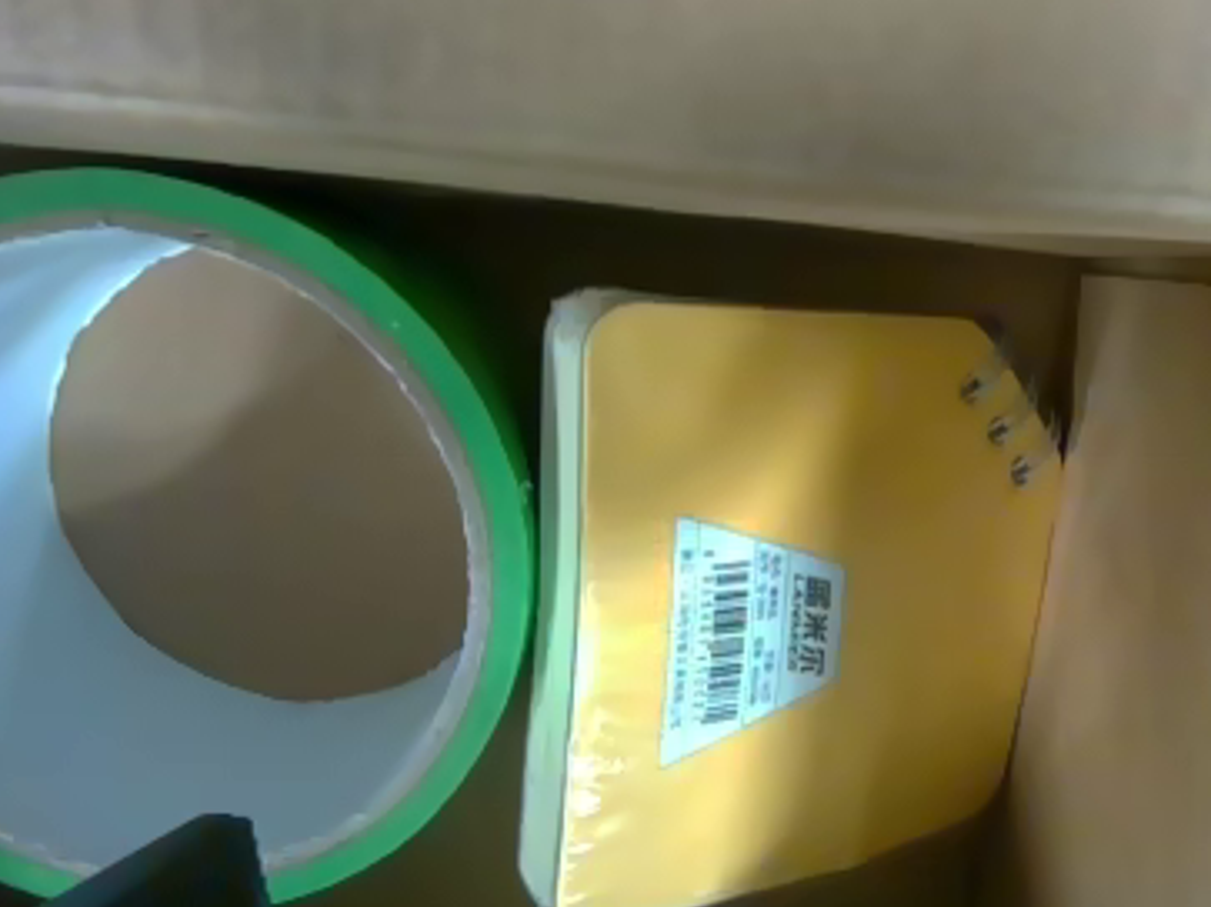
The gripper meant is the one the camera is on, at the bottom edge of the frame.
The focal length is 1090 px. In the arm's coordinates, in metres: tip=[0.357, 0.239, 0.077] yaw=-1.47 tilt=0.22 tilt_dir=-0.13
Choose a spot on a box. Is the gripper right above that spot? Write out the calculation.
Box: at (1172, 88)
Going straight down, the gripper lands at: (733, 654)
Error right in the image ≈ 0.027 m
Error up in the image ≈ 0.064 m
Image right, in the arm's axes = (cos(yaw), sin(yaw)) = (cos(-1.47), sin(-1.47)) = (0.101, -0.995)
Image up, in the arm's axes = (-sin(yaw), cos(yaw)) = (0.995, 0.101)
Move = error right × image right + error up × image up = 0.027 × (0.101, -0.995) + 0.064 × (0.995, 0.101) = (0.066, -0.020) m
Target = tip + move = (0.357, 0.239) + (0.066, -0.020) = (0.423, 0.219) m
Length of the move = √(0.066² + (-0.020)²) = 0.069 m
Lined up (within 0.02 m)? 0.069 ≥ 0.02, so no
